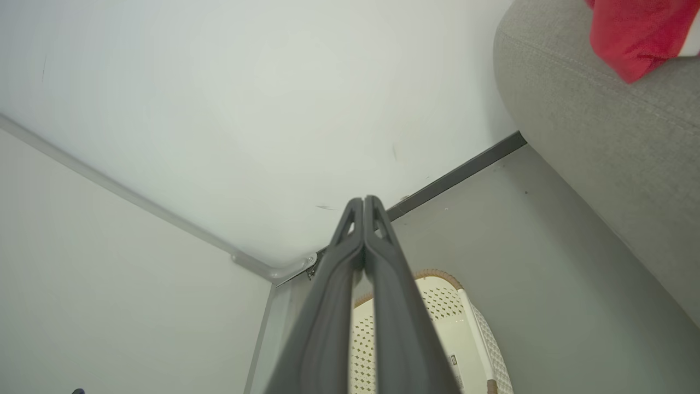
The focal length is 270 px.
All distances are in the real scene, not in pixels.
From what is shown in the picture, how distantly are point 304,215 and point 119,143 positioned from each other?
48.4 cm

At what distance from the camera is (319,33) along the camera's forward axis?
1.570 ft

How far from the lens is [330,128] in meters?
0.606

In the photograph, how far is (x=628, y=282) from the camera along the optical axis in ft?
1.243

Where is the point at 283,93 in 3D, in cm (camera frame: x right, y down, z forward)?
(-13.6, -20.7, 55.4)

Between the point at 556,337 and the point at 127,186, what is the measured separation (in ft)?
3.279

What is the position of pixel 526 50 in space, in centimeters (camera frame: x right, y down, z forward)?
(21.5, -17.7, 32.5)

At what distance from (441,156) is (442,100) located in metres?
0.142

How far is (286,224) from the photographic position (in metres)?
0.823

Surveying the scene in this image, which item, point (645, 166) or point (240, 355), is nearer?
point (645, 166)

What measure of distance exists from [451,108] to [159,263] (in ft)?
2.635

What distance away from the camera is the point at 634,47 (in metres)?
0.171

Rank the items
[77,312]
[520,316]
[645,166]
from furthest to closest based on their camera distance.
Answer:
[77,312]
[520,316]
[645,166]

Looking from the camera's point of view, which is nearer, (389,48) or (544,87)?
(544,87)

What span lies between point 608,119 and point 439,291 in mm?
334

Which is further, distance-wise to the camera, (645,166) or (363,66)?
(363,66)

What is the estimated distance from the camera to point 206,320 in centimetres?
71.4

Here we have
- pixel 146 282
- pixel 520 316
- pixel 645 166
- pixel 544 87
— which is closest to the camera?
pixel 645 166

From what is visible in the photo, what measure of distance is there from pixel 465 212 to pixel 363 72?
391 mm

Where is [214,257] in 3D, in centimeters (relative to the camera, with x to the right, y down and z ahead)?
(-41.0, 18.9, 81.7)

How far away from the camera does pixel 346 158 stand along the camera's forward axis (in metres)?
0.660

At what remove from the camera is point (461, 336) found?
0.473m

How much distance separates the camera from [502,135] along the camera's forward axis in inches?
24.18
